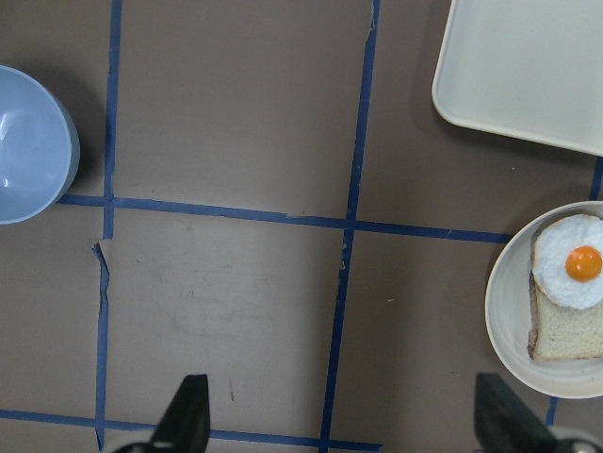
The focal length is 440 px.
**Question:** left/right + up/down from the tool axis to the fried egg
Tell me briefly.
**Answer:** Move the gripper 240 mm right and 12 mm up.

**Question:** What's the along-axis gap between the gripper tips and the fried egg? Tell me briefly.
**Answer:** 257 mm in the pointing direction.

